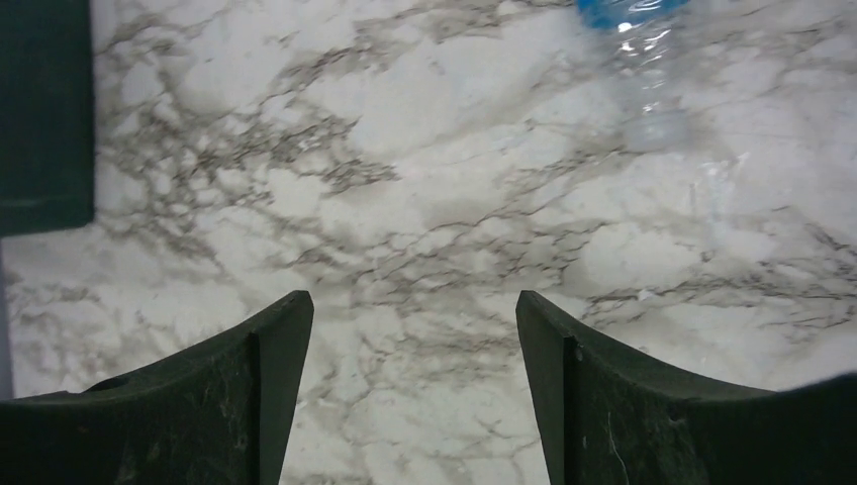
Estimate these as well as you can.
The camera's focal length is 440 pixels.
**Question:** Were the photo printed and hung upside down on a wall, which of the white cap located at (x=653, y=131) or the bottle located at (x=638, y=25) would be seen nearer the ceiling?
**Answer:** The white cap.

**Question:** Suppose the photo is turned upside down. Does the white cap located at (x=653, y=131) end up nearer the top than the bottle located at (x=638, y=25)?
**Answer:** Yes.

